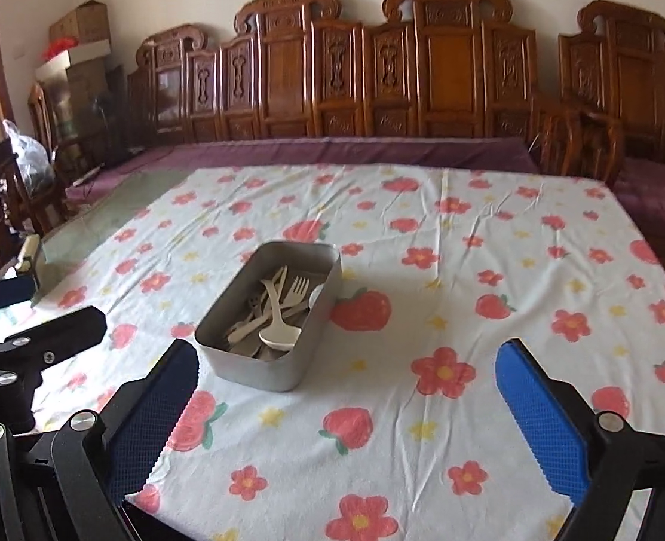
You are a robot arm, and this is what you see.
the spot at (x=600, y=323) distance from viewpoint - 0.38 m.
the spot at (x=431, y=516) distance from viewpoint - 0.25 m.
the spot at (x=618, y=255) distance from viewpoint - 0.47 m.
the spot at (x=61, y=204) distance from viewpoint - 1.52 m.
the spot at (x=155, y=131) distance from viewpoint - 1.77 m.
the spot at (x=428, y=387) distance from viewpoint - 0.36 m.
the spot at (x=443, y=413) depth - 0.33 m.
